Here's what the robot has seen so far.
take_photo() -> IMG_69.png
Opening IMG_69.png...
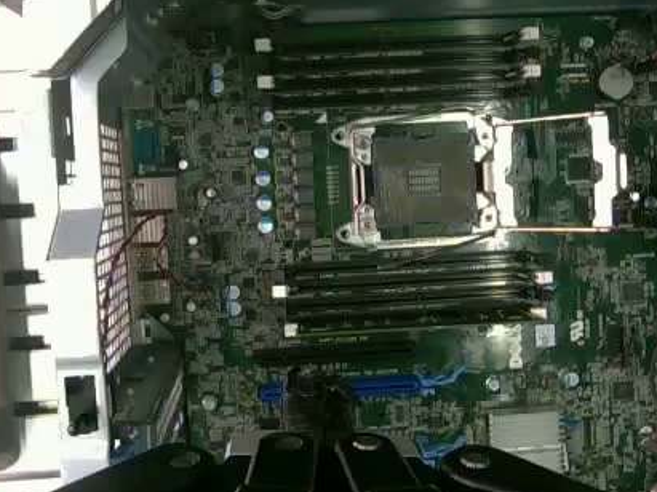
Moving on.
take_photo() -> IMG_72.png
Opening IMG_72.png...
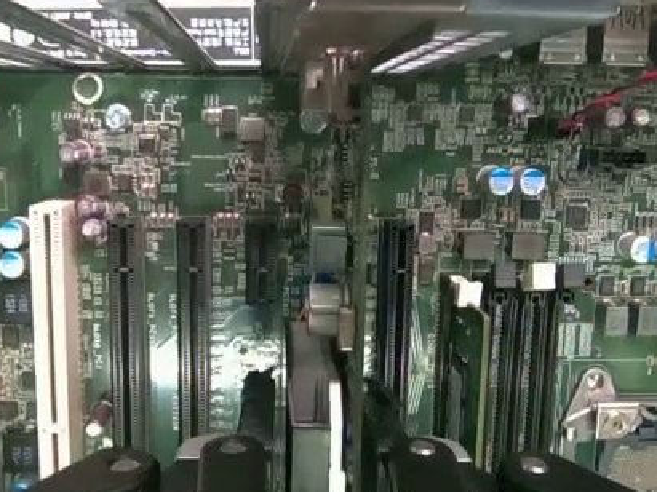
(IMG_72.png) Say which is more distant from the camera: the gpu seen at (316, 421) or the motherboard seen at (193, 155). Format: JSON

{"value": "motherboard"}

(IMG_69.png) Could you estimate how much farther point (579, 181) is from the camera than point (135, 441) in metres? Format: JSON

{"value_m": 0.121}

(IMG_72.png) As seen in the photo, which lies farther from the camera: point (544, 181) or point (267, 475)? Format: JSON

{"value": "point (544, 181)"}

